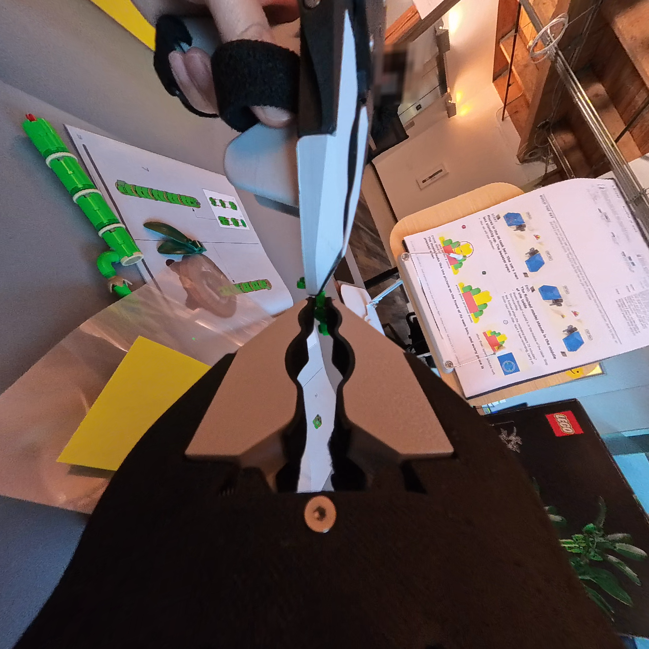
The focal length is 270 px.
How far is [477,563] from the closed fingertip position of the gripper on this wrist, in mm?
124

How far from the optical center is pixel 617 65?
3.44 meters

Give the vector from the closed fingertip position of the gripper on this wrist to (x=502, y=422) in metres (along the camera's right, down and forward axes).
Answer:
(0.226, 0.137, 0.190)

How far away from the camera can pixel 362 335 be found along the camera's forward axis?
0.10m

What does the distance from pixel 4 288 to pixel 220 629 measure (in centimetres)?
20.3

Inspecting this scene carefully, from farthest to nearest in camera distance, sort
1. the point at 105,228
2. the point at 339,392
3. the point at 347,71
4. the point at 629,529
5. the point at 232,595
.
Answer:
the point at 629,529 → the point at 105,228 → the point at 347,71 → the point at 339,392 → the point at 232,595

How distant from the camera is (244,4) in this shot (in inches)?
3.91

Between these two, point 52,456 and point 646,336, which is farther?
point 646,336

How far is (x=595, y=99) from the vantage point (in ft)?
12.61

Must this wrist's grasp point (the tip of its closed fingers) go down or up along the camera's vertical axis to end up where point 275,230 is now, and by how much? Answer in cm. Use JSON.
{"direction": "up", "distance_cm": 13.1}

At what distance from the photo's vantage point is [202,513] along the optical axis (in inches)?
1.98

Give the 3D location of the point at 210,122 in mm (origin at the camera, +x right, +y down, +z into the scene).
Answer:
(-157, -279, 375)

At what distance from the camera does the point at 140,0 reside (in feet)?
0.42

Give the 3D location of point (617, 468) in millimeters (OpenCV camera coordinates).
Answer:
(293, 144, 272)

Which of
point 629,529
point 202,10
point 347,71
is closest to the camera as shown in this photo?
point 347,71

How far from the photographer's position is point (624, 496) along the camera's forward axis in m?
0.26

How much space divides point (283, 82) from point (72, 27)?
312 mm

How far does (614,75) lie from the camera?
353.6cm

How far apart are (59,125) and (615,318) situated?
681mm

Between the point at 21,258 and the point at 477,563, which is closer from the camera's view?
the point at 477,563

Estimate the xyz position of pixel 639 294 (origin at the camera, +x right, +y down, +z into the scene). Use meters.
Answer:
(0.482, -0.045, 0.416)

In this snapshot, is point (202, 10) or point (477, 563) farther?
point (202, 10)

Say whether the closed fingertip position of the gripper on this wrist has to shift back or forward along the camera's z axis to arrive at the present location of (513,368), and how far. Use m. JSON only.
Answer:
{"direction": "forward", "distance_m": 0.271}

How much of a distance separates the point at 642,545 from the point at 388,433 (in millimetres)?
360

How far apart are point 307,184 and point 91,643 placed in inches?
4.92

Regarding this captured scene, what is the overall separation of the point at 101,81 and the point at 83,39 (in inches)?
1.71

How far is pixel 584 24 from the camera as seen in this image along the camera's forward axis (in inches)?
125.57
